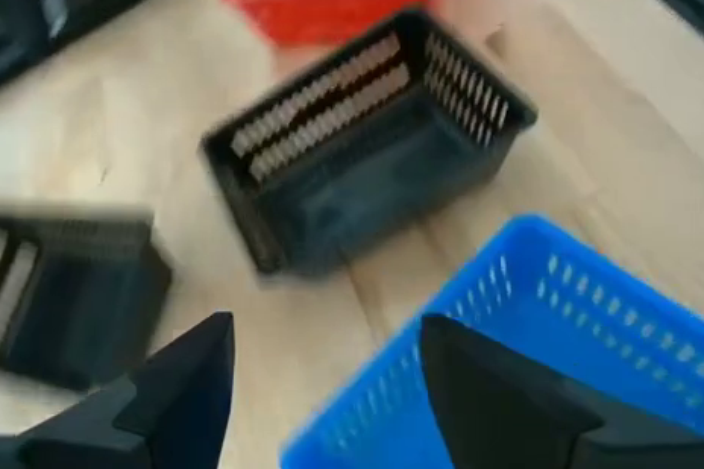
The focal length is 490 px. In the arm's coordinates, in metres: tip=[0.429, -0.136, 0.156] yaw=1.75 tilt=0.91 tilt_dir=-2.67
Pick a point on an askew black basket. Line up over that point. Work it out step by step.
Askew black basket: pixel (384, 131)
Going straight down, the gripper lands at: (420, 440)
Gap right in the picture ≈ 0.003 m
Gap up in the picture ≈ 0.186 m
Picture right, in the arm's axes = (cos(yaw), sin(yaw)) = (cos(1.75), sin(1.75)) = (-0.178, 0.984)
Picture up, in the arm's axes = (-sin(yaw), cos(yaw)) = (-0.984, -0.178)
Move = gap right × picture right + gap up × picture up = 0.003 × (-0.178, 0.984) + 0.186 × (-0.984, -0.178) = (-0.184, -0.030) m
New position = tip + move = (0.429, -0.136) + (-0.184, -0.030) = (0.245, -0.166) m
Distance to move = √((-0.184)² + (-0.030)²) = 0.186 m
Lined up before moving (within 0.02 m)? 0.186 ≥ 0.02, so no
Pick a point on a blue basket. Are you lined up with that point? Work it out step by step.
Blue basket: pixel (540, 293)
Going straight down, the gripper lands at: (420, 440)
Gap right in the picture ≈ 0.066 m
Gap up in the picture ≈ 0.061 m
Picture right, in the arm's axes = (cos(yaw), sin(yaw)) = (cos(1.75), sin(1.75)) = (-0.178, 0.984)
Picture up, in the arm's axes = (-sin(yaw), cos(yaw)) = (-0.984, -0.178)
Move = gap right × picture right + gap up × picture up = 0.066 × (-0.178, 0.984) + 0.061 × (-0.984, -0.178) = (-0.072, 0.054) m
New position = tip + move = (0.429, -0.136) + (-0.072, 0.054) = (0.357, -0.082) m
Distance to move = √((-0.072)² + 0.054²) = 0.090 m
Lined up (within 0.02 m)? 0.090 ≥ 0.02, so no
